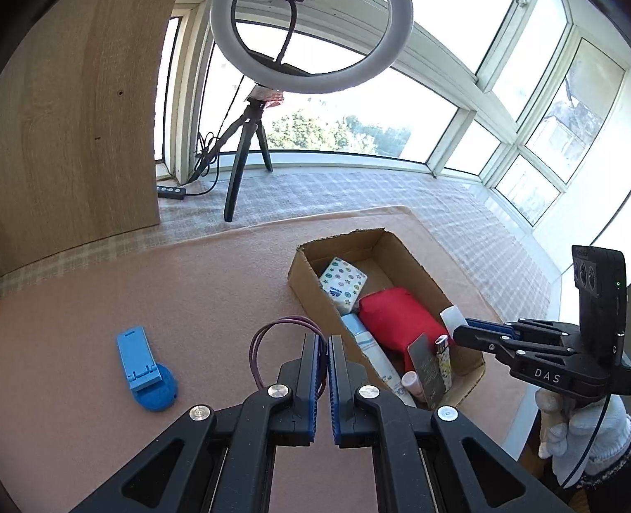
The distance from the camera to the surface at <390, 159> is 31.2 inches.
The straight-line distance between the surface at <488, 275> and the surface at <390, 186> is 14.5 inches.
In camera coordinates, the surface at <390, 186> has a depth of 27.1 inches.
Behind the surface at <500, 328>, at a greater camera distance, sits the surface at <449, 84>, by 14.6 inches.
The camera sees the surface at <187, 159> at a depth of 15.4 inches.
